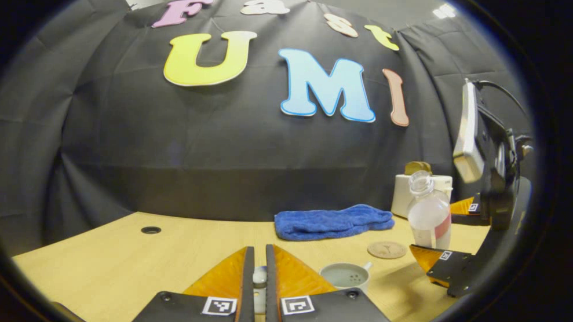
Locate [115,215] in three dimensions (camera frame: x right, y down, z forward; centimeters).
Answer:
(-62.2, 23.4, 43.8)

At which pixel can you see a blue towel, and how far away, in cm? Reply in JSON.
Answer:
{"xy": [331, 223], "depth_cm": 48.2}

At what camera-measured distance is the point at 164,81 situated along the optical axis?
502 mm

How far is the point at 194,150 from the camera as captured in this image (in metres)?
0.528

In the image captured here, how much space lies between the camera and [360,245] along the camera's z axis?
0.388 metres

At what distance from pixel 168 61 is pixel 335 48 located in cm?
70.5

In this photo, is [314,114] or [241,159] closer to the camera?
[241,159]

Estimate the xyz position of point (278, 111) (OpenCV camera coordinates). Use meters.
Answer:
(-0.023, -0.187, 0.596)

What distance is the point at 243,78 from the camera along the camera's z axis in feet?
1.894

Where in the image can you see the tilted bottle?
(430, 212)

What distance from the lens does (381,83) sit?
70.9 centimetres

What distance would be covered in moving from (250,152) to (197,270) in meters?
0.412

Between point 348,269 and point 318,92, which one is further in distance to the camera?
point 318,92

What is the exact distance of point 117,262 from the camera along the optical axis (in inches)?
6.89

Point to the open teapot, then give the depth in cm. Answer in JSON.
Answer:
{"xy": [347, 274], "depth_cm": 19.1}

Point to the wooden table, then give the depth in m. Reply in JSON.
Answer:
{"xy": [130, 265], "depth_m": 0.184}

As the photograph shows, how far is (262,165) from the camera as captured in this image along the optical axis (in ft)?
1.886

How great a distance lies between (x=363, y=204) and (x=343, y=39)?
2.811ft

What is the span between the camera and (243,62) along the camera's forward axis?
0.572m

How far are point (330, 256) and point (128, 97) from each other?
848 mm

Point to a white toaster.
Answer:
(411, 193)

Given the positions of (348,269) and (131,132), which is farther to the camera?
(131,132)

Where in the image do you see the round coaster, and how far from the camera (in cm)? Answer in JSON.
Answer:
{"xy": [386, 250], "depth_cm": 33.1}
